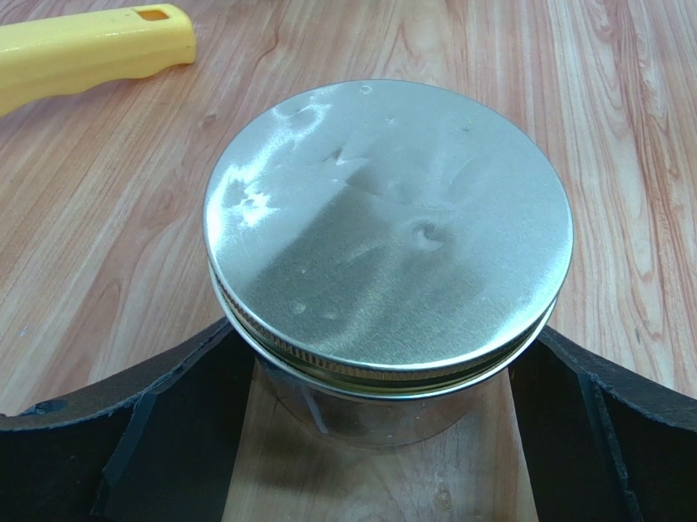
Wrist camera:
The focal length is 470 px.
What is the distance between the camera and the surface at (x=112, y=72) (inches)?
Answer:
8.1 inches.
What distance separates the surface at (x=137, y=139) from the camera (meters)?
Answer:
0.206 meters.
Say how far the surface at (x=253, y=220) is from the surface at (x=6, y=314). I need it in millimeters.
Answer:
116 millimeters.
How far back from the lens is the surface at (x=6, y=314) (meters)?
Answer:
0.164 meters.
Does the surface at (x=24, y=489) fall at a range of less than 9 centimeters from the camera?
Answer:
Yes.
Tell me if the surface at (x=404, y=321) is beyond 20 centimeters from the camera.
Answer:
No.
